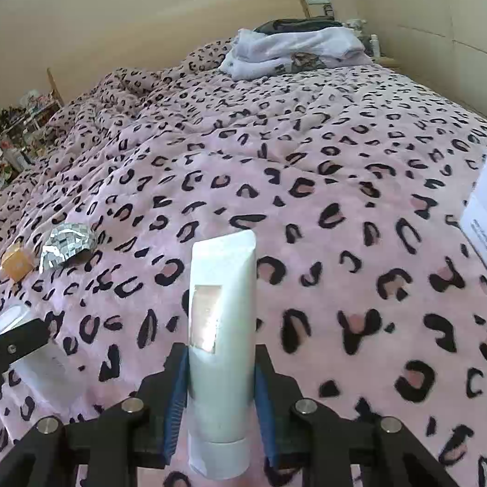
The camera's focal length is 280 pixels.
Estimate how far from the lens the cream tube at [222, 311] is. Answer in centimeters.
It's 10.2 cm away.
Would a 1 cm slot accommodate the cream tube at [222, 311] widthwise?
no
